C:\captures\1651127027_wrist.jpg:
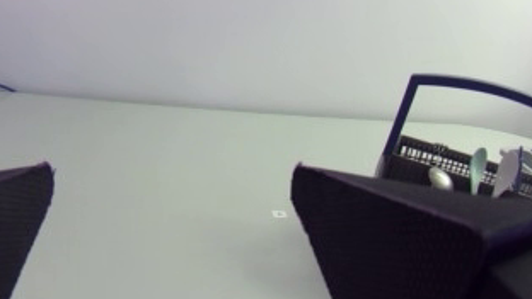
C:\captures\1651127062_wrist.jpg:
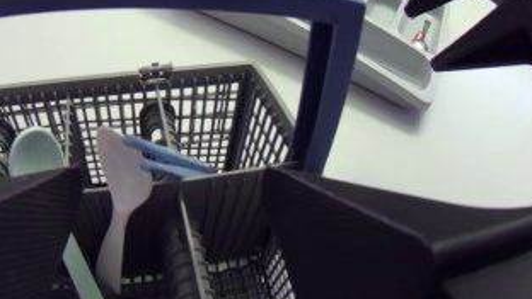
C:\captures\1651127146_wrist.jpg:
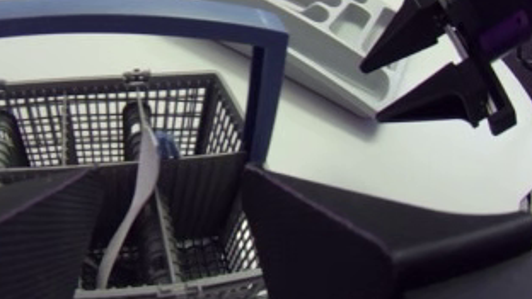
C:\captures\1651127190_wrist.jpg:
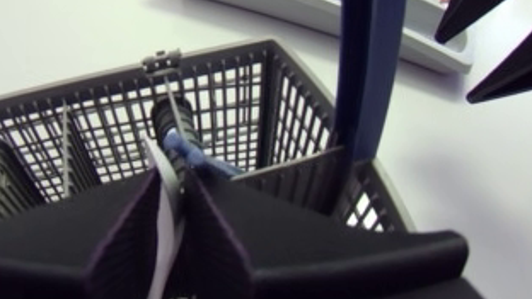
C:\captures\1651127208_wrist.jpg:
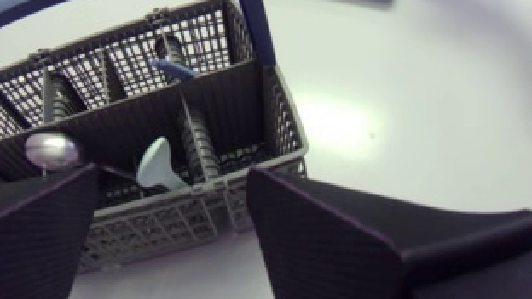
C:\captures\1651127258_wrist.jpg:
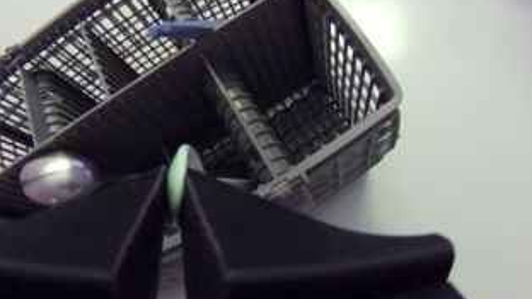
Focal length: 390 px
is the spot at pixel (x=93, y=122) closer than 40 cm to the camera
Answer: yes
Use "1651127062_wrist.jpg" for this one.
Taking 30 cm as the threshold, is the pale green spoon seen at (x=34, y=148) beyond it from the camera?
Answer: no
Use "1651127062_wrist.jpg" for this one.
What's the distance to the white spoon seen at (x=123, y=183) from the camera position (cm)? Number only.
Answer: 14.0
